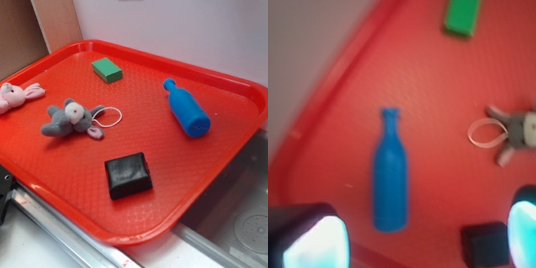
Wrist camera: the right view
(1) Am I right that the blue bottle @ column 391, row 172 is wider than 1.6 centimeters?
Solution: Yes
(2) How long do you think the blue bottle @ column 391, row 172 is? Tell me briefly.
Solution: Around 10.8 centimeters, longest side.
